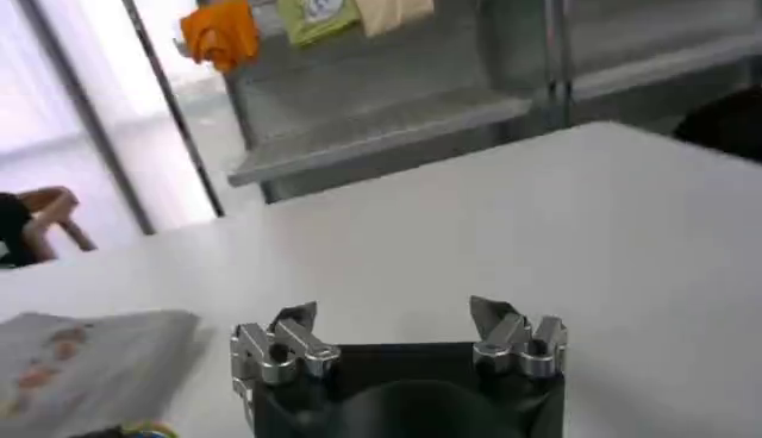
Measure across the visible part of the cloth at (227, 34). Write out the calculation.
Actual size ≈ 17.8 cm
Edge pixels: (189, 50), (255, 24)
Size in the image = √((255 − 189)² + (50 − 24)²) = 71 px
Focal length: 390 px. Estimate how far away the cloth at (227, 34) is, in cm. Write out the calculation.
Depth = focal length × actual size / size in the image = 390 × 17.8 / 71 = 97.8 cm
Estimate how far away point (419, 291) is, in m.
0.328
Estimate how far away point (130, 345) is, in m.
0.317
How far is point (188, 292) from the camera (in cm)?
38.4
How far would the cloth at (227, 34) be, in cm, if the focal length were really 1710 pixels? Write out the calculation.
Depth = focal length × actual size / size in the image = 1710 × 17.8 / 71 = 428.7 cm
